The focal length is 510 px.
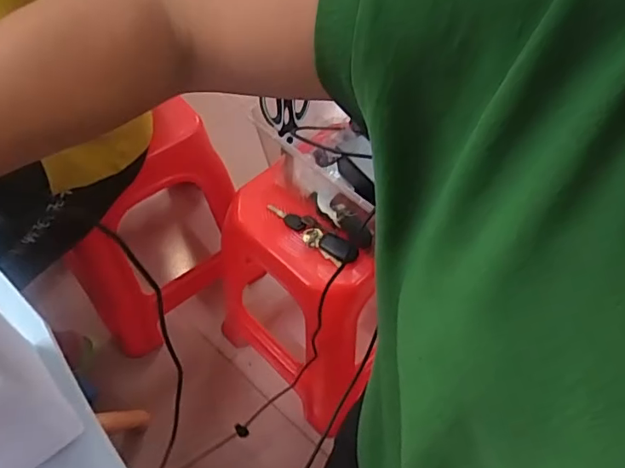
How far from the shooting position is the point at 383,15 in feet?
0.77

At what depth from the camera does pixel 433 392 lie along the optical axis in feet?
0.93

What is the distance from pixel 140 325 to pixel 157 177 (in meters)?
0.38

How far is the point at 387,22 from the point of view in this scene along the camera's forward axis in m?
0.23

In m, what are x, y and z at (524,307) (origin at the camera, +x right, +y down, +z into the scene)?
(0.098, 0.034, 0.234)

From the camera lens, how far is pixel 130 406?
1140 mm

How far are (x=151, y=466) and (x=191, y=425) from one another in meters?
0.11

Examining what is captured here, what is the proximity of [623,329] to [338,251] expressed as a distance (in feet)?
1.71

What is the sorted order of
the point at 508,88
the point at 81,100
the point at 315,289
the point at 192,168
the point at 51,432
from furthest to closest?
the point at 192,168
the point at 315,289
the point at 51,432
the point at 81,100
the point at 508,88

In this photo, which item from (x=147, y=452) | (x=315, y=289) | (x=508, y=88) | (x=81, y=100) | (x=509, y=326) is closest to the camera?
(x=508, y=88)

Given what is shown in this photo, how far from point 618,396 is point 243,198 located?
0.67 metres

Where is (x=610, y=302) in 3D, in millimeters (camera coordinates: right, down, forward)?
(126, 29, 214)

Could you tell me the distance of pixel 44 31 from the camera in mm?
251

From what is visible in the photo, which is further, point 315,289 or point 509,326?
point 315,289

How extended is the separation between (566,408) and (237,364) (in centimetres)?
95.5

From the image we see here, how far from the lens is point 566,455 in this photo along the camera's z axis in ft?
0.77

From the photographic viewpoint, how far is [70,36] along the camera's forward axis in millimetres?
255

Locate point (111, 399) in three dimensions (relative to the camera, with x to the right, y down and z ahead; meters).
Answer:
(-0.445, 0.367, 1.122)

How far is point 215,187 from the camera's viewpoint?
975mm

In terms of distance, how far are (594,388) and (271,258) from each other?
0.58 metres

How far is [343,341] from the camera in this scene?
83.4cm

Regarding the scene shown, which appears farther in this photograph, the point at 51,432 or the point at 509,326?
the point at 51,432
